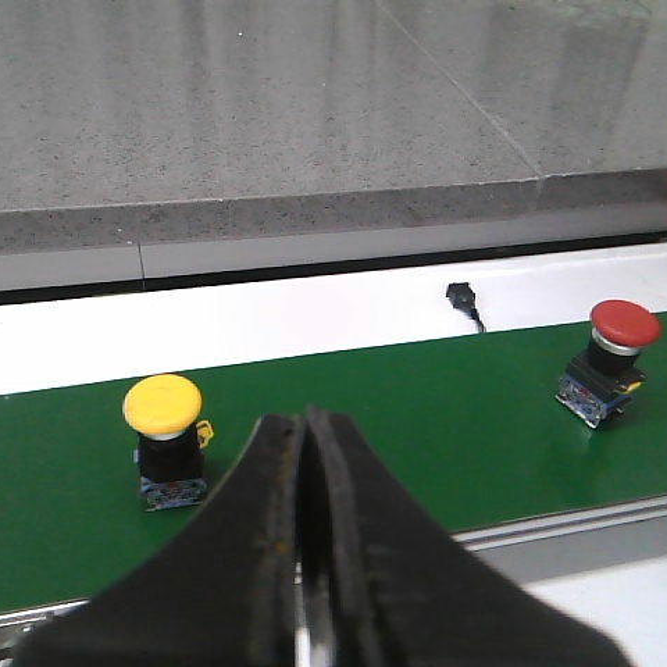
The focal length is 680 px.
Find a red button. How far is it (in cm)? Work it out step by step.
Position in the image: (623, 323)
Edge pixels: (592, 323), (659, 323)
Span in pixels = 659 - 592 = 67 px
True span ≈ 3.8 cm
Distance from the camera = focal length · true span / span in pixels = 680 · 3.8 / 67 = 38.6 cm
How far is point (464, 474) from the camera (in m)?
0.401
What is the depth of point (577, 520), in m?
0.387
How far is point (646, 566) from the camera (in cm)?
43.5
